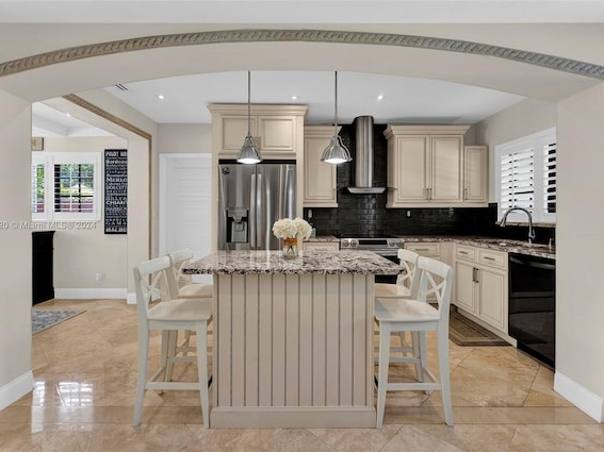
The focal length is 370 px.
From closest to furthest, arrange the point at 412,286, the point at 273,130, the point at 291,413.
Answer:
the point at 291,413 < the point at 412,286 < the point at 273,130

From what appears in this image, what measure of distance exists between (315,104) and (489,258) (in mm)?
2524

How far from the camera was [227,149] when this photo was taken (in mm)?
4285

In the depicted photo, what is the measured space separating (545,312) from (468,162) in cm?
253

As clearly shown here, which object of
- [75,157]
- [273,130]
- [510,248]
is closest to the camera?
[510,248]

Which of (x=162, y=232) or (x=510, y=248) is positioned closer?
(x=510, y=248)

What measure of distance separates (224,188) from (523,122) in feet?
11.4

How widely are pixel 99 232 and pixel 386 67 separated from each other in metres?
4.60

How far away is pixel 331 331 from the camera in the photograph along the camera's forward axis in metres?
2.12

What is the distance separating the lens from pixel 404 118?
4952 mm

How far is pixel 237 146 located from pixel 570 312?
348 centimetres

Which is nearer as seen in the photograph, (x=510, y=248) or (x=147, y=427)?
(x=147, y=427)

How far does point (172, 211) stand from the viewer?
5.28 metres

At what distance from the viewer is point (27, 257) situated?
2.52 meters

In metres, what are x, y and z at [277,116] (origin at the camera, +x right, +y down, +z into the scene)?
(-0.29, -1.29, 4.32)

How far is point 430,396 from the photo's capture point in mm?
2488

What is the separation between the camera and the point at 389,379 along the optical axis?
107 inches

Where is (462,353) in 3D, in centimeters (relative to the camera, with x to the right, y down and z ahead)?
(142, 113, 325)

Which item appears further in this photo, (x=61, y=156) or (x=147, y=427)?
(x=61, y=156)

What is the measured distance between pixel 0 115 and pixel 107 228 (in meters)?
3.14

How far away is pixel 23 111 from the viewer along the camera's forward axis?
8.10 ft

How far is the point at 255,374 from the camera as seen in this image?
2110mm

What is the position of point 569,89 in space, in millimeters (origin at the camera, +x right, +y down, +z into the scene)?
(1704, -869, 2348)
